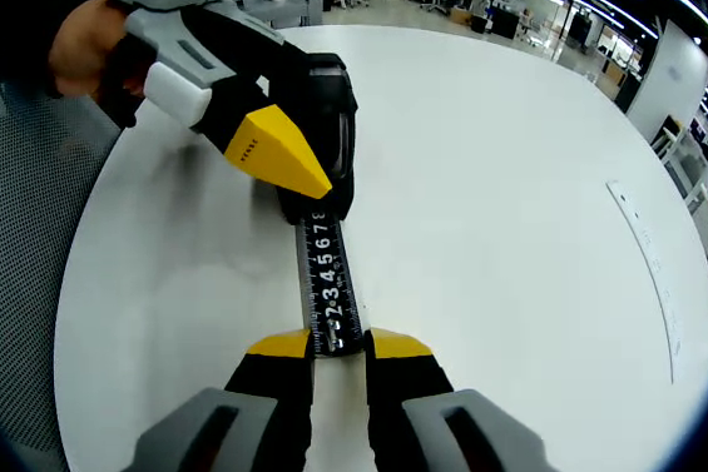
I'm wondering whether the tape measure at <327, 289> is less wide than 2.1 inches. Yep
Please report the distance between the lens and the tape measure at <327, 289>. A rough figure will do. Around 5 inches
